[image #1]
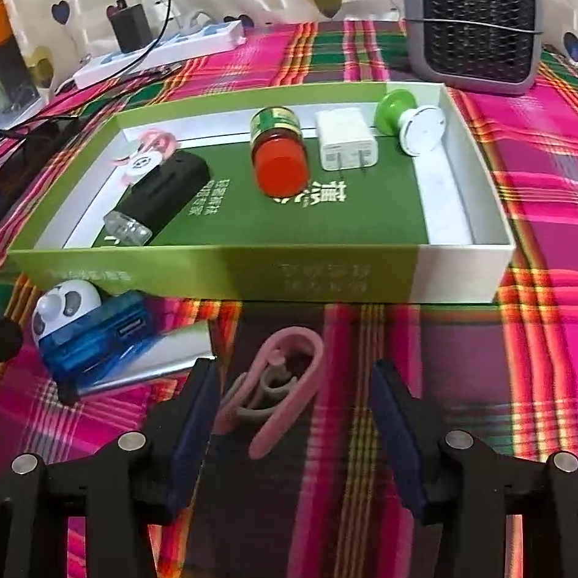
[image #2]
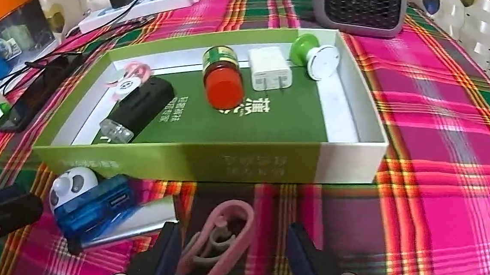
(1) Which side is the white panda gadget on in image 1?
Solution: left
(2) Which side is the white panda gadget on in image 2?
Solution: left
